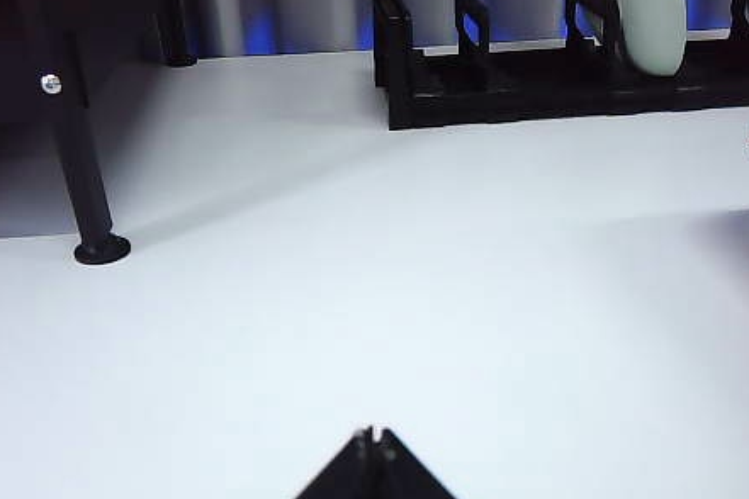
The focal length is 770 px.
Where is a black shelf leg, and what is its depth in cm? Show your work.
Location: (61, 90)
Opposite edges: (27, 84), (81, 70)
Span in pixels = √((81 − 27)² + (84 − 70)²) = 56 px
Actual span ≈ 2.6 cm
Distance = focal length × actual span ÷ span in pixels = 770 × 2.6 ÷ 56 = 35.8 cm
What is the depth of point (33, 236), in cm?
42.8
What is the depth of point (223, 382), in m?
0.32
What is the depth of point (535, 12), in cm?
75.3
